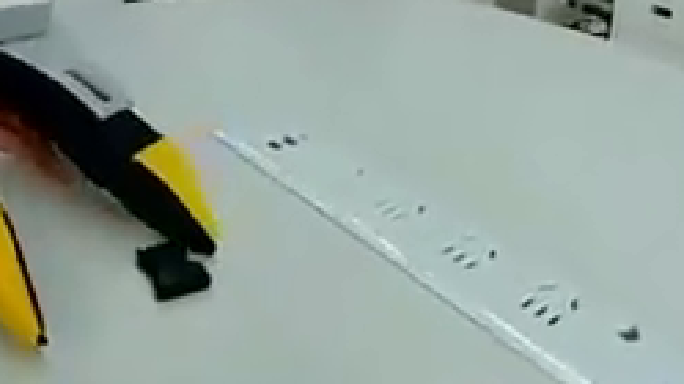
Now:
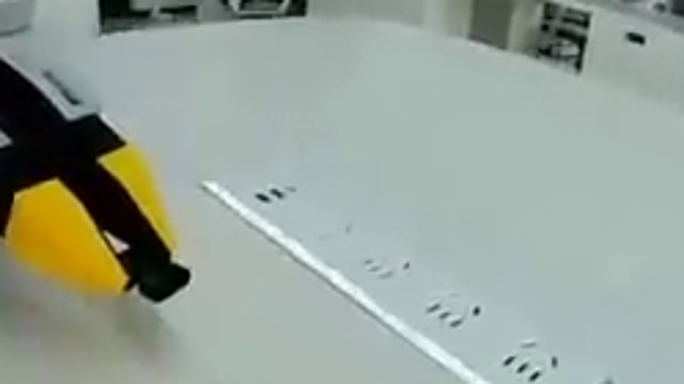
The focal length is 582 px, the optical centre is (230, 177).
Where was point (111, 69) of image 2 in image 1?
[138, 46]
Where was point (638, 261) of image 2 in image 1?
[663, 214]
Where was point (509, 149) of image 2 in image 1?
[531, 106]
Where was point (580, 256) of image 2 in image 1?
[603, 207]
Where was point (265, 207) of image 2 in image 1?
[276, 153]
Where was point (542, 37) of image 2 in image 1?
[569, 12]
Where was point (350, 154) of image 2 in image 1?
[368, 109]
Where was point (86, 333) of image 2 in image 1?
moved
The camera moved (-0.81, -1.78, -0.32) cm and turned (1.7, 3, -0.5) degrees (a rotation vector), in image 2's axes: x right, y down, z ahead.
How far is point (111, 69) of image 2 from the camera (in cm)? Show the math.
Same point in image 1: (138, 46)
Lens distortion: small
Without the rotation = (138, 46) rotated by (-1.7, -3, 0.5) degrees = (108, 62)
Parallax in y = 62 - 69 = -7 px, too small to triangulate
Depth by eye ≈ 57.1 cm
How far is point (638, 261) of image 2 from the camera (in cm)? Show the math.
Same point in image 1: (663, 214)
Lens distortion: too large to triangulate
Depth by eye ≈ 26.6 cm
